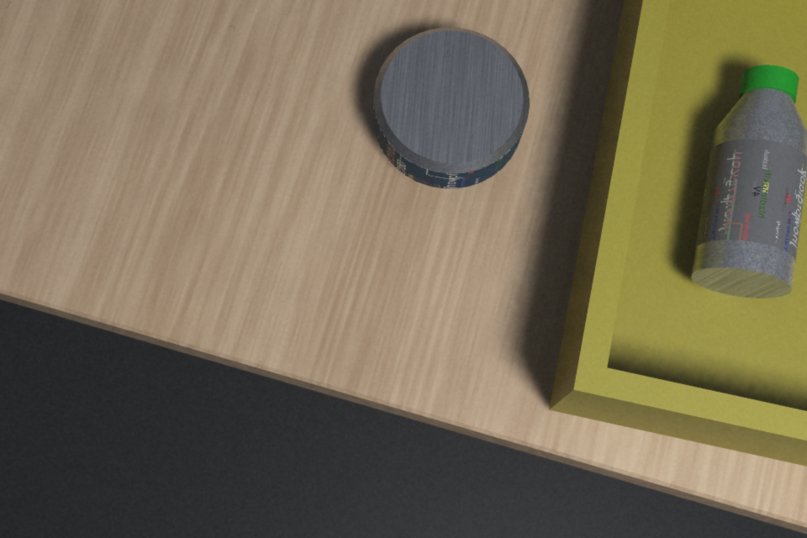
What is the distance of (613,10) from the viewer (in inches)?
26.21

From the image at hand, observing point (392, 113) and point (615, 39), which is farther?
point (615, 39)

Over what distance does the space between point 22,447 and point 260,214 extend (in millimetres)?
793

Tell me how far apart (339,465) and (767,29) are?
0.791 metres

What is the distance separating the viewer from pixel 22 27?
652 millimetres

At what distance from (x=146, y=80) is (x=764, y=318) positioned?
0.370 m

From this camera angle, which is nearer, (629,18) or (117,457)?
(629,18)

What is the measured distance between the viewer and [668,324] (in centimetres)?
61.7

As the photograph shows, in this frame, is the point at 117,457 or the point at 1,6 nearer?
the point at 1,6

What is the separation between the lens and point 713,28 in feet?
2.171

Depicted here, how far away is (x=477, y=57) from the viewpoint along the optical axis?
24.32 inches

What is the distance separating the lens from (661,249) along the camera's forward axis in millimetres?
627

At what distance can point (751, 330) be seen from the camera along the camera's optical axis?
24.30 inches

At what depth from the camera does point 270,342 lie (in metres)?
0.611

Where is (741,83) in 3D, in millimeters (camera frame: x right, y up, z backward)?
(194, 107, -653)

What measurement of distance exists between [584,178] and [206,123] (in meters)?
0.216

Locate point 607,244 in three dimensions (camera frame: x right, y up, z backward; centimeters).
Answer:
(9.9, 1.2, -55.2)
